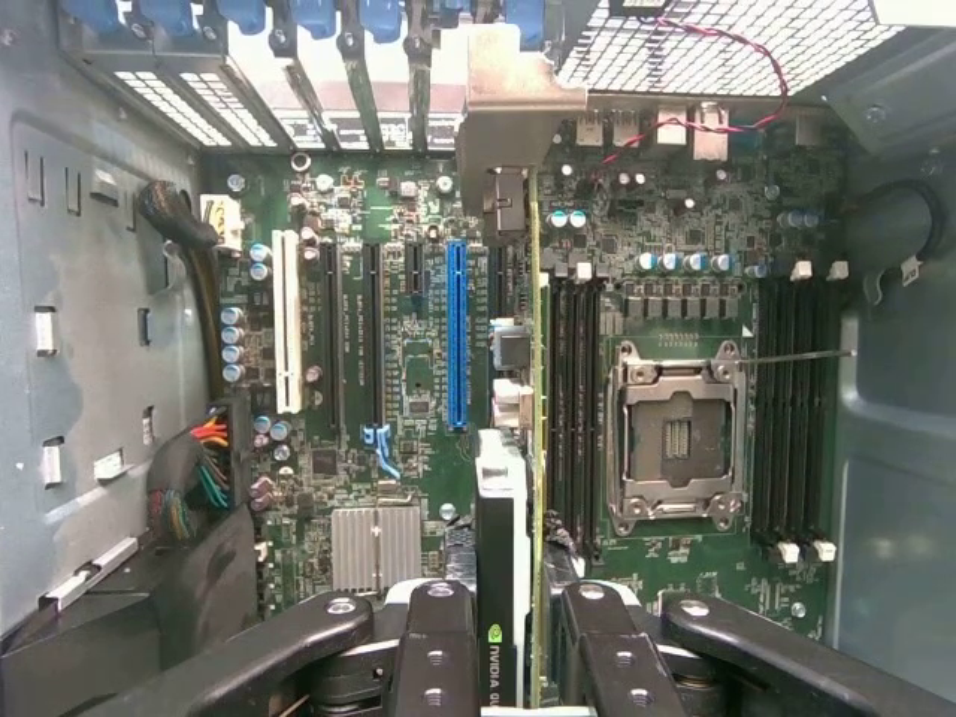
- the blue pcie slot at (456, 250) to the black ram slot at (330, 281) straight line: 63 millimeters
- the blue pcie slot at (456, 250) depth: 288 millimeters
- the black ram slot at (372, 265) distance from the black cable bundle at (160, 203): 98 millimeters
